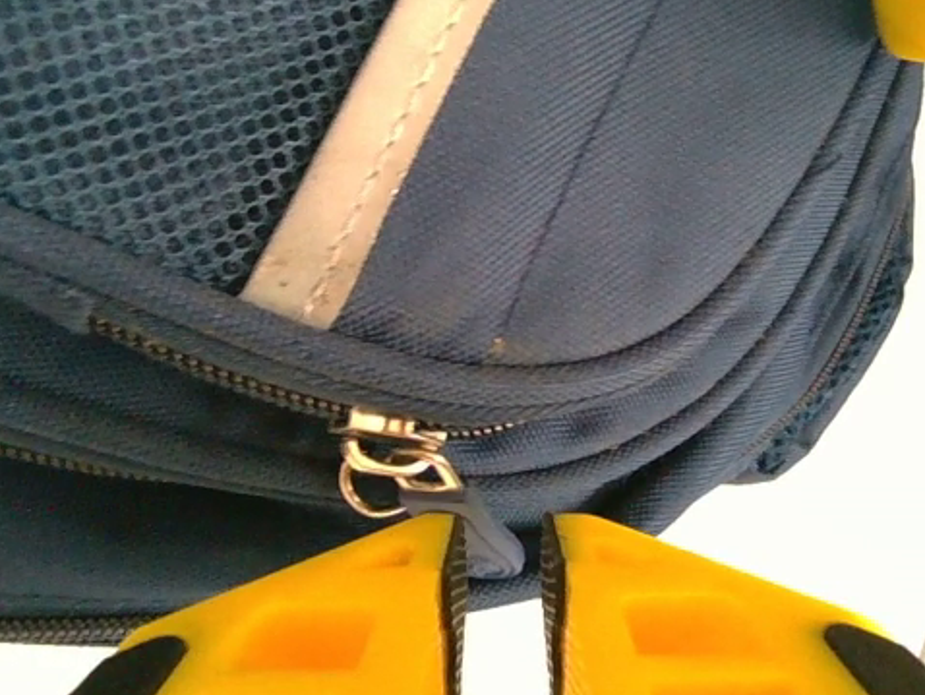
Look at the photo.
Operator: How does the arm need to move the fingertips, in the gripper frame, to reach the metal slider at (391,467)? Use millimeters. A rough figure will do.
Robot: 14 mm left; 9 mm up; 4 mm forward
